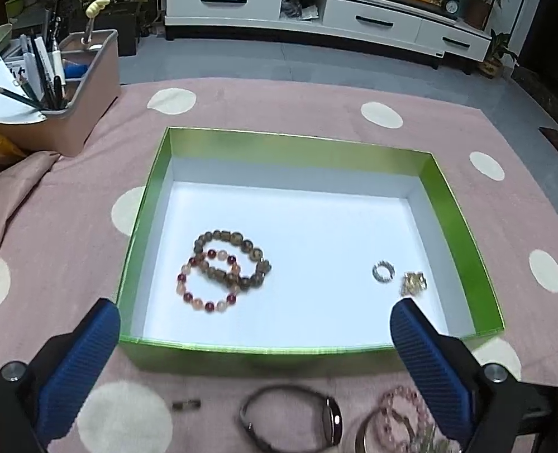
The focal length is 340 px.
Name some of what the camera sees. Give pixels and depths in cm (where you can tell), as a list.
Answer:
- box [304,356]: 19.1 cm
- ring [384,271]
- pen holder [75,95]: 32.0 cm

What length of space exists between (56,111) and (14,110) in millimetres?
52

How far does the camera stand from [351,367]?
0.735 ft

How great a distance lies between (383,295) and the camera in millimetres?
304

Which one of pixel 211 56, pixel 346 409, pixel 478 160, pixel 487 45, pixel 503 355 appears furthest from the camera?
pixel 487 45

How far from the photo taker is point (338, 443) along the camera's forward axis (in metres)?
0.20

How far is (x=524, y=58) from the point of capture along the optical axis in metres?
2.07

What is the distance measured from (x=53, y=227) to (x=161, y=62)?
140.2 centimetres

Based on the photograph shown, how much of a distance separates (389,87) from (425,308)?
154.5 centimetres

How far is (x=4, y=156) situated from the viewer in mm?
301

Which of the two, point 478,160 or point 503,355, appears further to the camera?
point 478,160

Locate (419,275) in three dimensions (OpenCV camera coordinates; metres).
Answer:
(0.133, 0.047, 0.304)

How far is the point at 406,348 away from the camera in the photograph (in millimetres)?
100

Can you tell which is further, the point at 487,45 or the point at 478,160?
the point at 487,45

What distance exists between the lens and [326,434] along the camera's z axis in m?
0.22

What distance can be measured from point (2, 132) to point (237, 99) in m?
0.32

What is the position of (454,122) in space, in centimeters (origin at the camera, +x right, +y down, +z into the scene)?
(32.2, -18.1, 54.3)

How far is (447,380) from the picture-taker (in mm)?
73
